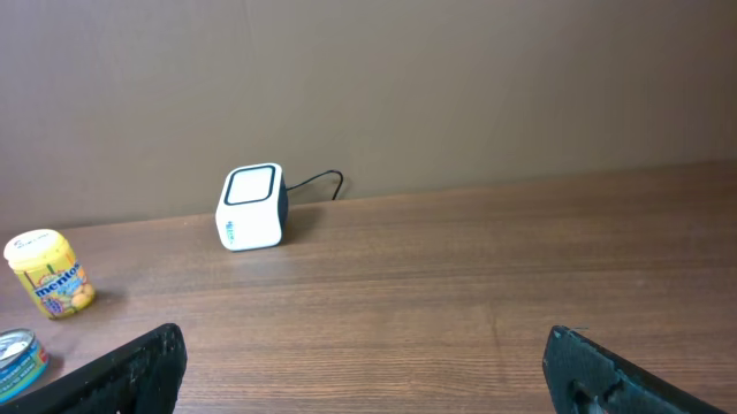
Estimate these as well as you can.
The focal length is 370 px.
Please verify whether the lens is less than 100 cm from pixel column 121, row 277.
yes
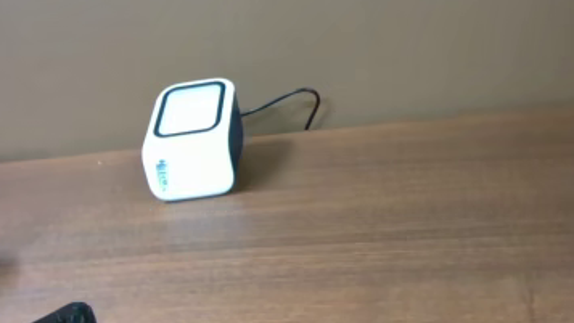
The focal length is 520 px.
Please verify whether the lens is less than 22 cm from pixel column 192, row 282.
no
